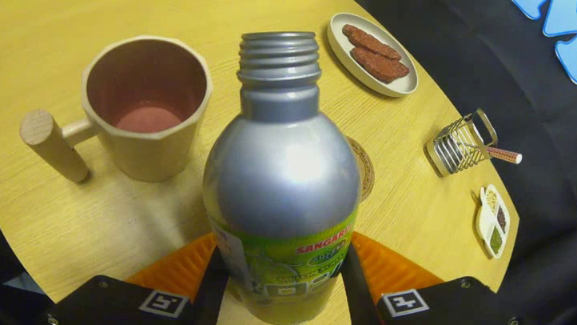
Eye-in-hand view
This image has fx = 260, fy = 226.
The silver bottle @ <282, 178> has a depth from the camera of 7.9cm.
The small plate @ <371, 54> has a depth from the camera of 37.5cm.
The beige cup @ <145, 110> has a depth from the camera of 20.0cm.
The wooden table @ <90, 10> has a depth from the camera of 22.7cm.
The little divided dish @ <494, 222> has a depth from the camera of 36.7cm.
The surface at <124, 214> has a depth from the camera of 17.7cm.
